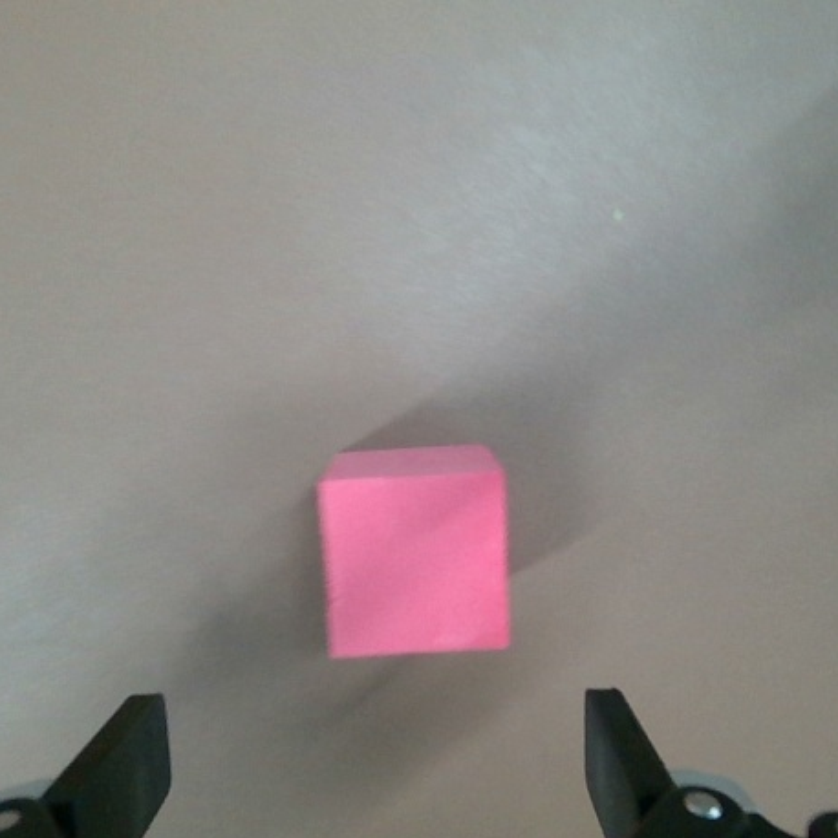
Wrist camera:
[INFO] tool tip to the pink block along axis: 7 cm
[INFO] the pink block offset above or below gripper aim (wrist camera): 3 cm up
